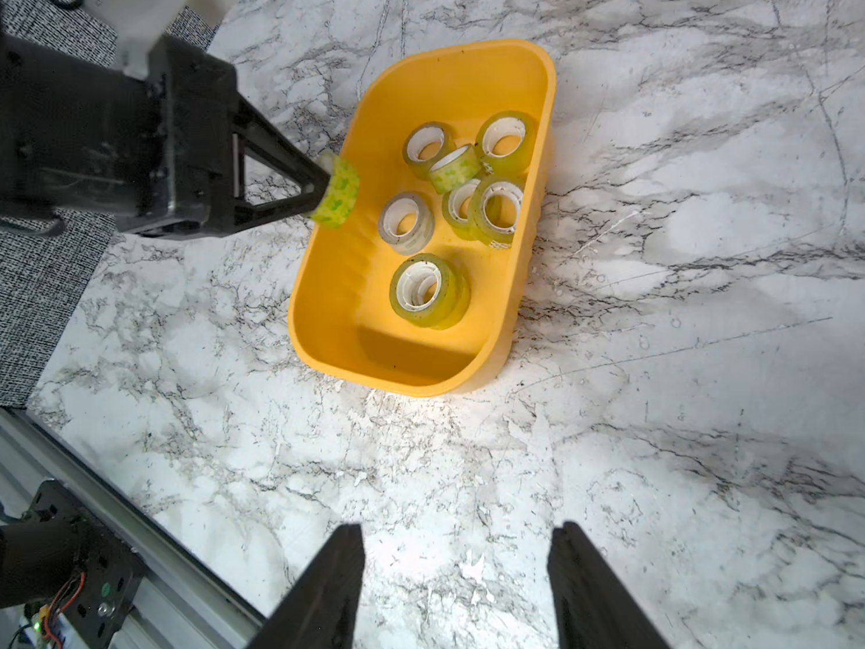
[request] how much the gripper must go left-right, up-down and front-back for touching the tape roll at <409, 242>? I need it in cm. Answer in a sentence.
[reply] To bring the fingertips to the tape roll at <409, 242>, the gripper must move 4.2 centimeters left, 0.4 centimeters up and 25.8 centimeters forward.
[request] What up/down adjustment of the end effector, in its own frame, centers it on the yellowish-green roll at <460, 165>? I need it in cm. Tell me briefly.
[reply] It's 5.9 centimeters up.
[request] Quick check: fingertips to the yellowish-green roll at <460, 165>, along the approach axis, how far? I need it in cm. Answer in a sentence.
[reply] The gripper's remaining advance to be level with the yellowish-green roll at <460, 165> is 26.4 centimeters.
